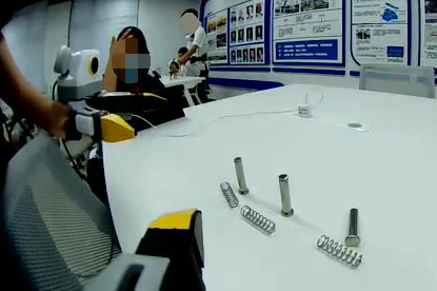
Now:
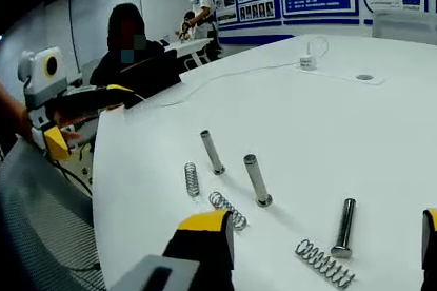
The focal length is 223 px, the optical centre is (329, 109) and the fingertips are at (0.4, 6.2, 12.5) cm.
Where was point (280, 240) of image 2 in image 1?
[303, 239]
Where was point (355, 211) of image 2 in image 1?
[359, 216]
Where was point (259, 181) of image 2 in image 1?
[287, 196]
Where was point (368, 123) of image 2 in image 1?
[361, 160]
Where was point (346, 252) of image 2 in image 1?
[356, 240]
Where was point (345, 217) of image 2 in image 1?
[352, 219]
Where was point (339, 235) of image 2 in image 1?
[349, 229]
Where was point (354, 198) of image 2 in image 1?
[357, 208]
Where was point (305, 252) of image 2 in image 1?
[324, 244]
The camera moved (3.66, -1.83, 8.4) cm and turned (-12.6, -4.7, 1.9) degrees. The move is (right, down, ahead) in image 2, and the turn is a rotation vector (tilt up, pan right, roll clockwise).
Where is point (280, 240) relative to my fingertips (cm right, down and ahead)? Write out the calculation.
Same point in image 1: (303, 239)
Lens distortion: significant, but it mostly cancels in the depth
Corrected for the turn = (303, 239) rotated by (12.6, 4.7, -1.9) degrees = (326, 180)
Shift in y = 180 - 240 = -60 px
Pixels from centre = 180 - 109 = 71 px
Depth = (focal length · move down - pixels from centre · move ahead) / shift = (223 · (-1.83) - 71 · 8.4) / (-60) = (-408.09 - 596.4) / (-60) = -1004.49 / (-60) = 16.7 cm
Right of the camera ≈ -4.3 cm
Down from the camera ≈ 11.5 cm
Offset = (right, down, depth) - fingertips = (-4.3, 11.5, 16.7) - (0.4, 6.2, 12.5) = (-4.7, 5.3, 4.2) cm
Between the fingers? no
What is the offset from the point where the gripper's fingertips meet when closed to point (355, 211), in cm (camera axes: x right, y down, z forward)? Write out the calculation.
Same point in image 1: (359, 216)
Lens distortion: too large to triangulate
Depth ≈ 19.1 cm
Right of the camera ≈ 2.4 cm
Down from the camera ≈ 9.5 cm
Offset = (right, down, depth) - fingertips = (2.4, 9.5, 19.1) - (0.4, 6.2, 12.5) = (2.0, 3.3, 6.6) cm
Between the fingers? no
